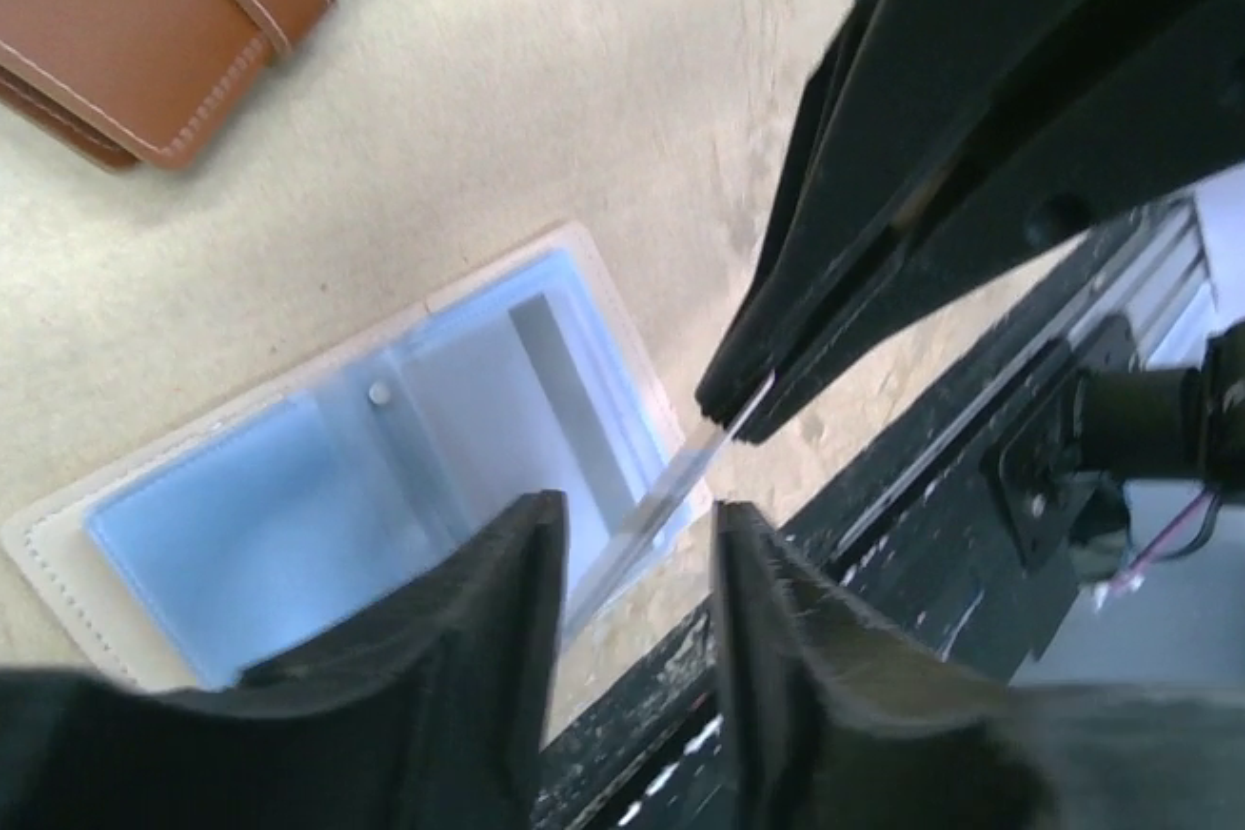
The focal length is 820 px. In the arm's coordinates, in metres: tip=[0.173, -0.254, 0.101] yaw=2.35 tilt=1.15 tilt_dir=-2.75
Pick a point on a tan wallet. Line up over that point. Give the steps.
Tan wallet: pixel (115, 19)
Spot straight below the gripper: (438, 514)
Offset right in the picture ≈ -0.081 m
Offset up in the picture ≈ 0.094 m
Picture right, in the arm's axes = (cos(yaw), sin(yaw)) = (cos(2.35), sin(2.35)) = (-0.703, 0.711)
Picture up, in the arm's axes = (-sin(yaw), cos(yaw)) = (-0.711, -0.703)
Move = offset right × picture right + offset up × picture up = -0.081 × (-0.703, 0.711) + 0.094 × (-0.711, -0.703) = (-0.010, -0.124) m
Target = tip + move = (0.173, -0.254) + (-0.010, -0.124) = (0.163, -0.378) m
Length of the move = √((-0.010)² + (-0.124)²) = 0.124 m
Lined up before moving (within 0.02 m)? 0.124 ≥ 0.02, so no
